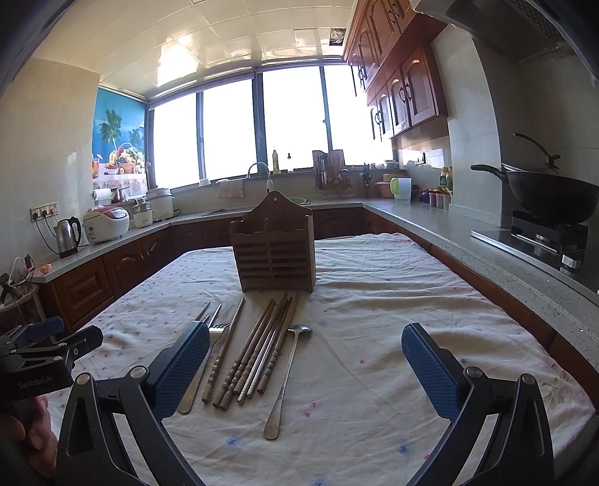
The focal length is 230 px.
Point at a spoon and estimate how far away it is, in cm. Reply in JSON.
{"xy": [271, 429], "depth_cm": 15.9}
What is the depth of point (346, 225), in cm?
151.1
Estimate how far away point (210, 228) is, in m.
1.55
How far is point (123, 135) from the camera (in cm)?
152.7
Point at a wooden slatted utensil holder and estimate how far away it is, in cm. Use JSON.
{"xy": [273, 238], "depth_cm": 40.1}
